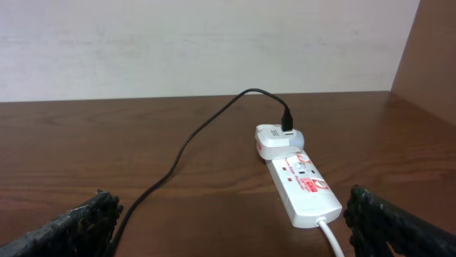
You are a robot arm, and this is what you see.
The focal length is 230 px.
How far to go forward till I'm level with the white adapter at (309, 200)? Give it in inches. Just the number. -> 6.0
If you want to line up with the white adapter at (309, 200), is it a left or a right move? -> right
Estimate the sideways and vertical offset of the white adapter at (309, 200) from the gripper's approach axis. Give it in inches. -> right: 4.1 and down: 5.2
